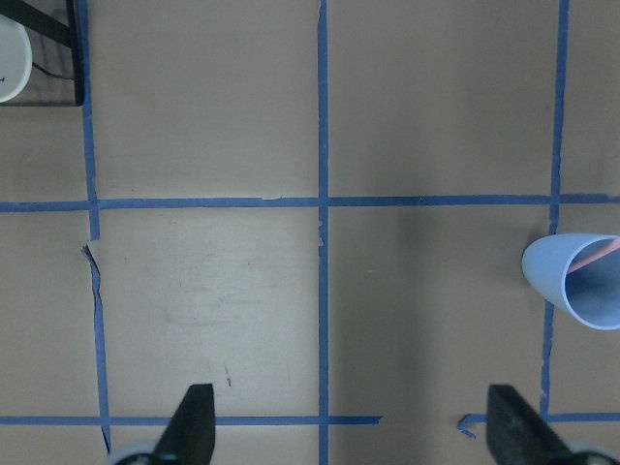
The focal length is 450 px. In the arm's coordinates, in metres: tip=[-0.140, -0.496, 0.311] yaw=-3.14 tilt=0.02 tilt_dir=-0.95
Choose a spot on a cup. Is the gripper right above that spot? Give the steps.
Cup: pixel (586, 293)
Going straight down, the gripper lands at: (327, 260)
Gap right in the image ≈ 0.259 m
Gap up in the image ≈ -0.030 m
Image right, in the arm's axes = (cos(yaw), sin(yaw)) = (cos(-3.14), sin(-3.14)) = (-1.000, -0.002)
Image up, in the arm's axes = (-sin(yaw), cos(yaw)) = (0.002, -1.000)
Move = gap right × image right + gap up × image up = 0.259 × (-1.000, -0.002) + (-0.030) × (0.002, -1.000) = (-0.259, 0.029) m
New position = tip + move = (-0.140, -0.496) + (-0.259, 0.029) = (-0.399, -0.467) m
Distance to move = √((-0.259)² + 0.029²) = 0.261 m
Lined up (within 0.02 m)? 0.261 ≥ 0.02, so no
